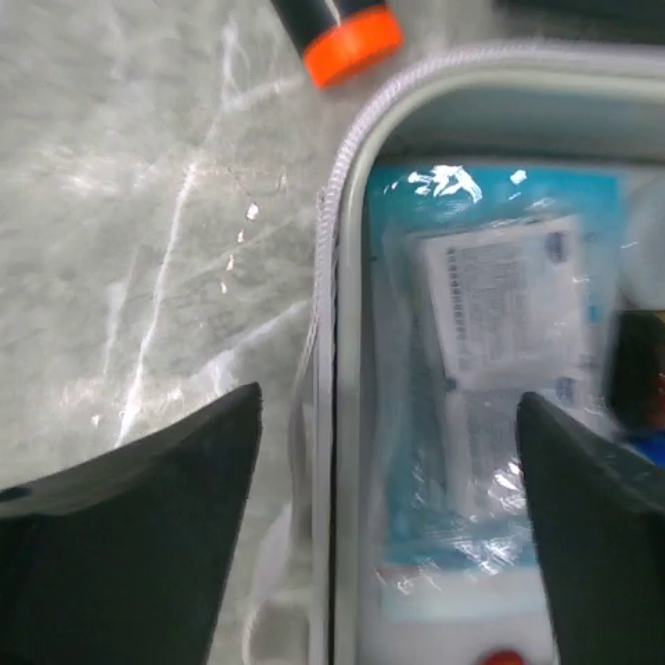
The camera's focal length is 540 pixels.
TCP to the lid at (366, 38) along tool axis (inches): 4
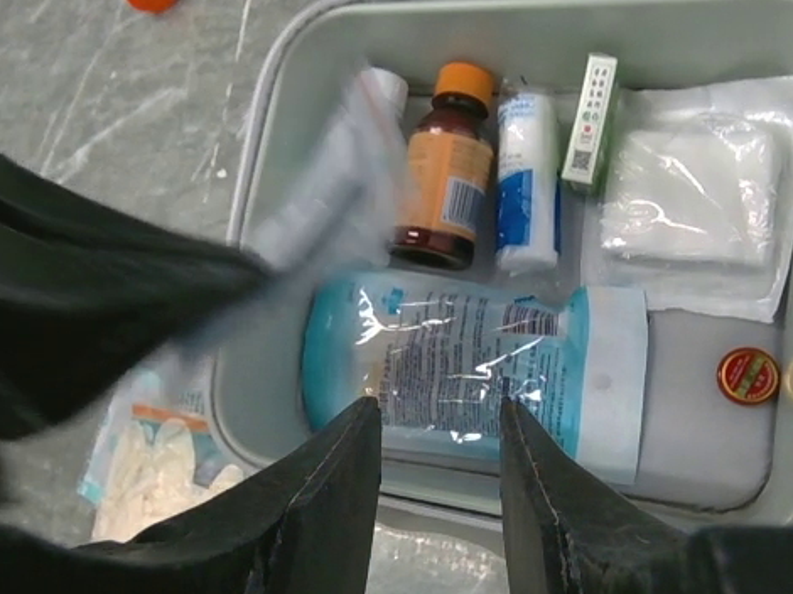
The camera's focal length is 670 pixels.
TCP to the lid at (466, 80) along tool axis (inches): 9
